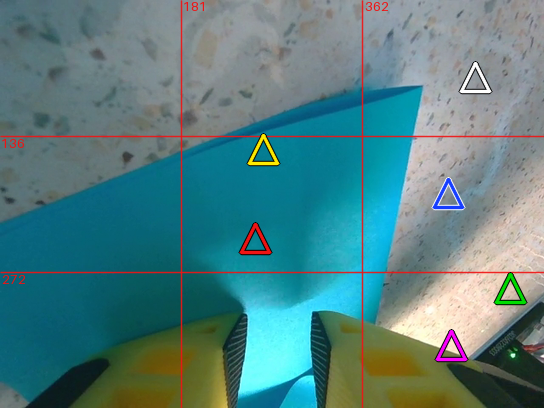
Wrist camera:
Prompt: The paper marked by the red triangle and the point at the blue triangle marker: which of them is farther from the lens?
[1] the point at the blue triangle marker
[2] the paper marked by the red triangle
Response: 1

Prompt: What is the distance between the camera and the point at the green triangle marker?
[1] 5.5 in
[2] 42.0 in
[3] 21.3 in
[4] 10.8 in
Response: 4

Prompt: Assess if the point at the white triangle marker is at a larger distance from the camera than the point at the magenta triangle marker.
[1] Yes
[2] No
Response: 2

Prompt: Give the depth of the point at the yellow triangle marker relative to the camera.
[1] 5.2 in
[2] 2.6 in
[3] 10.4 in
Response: 2

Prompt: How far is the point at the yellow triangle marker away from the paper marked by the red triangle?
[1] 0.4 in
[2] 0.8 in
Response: 2

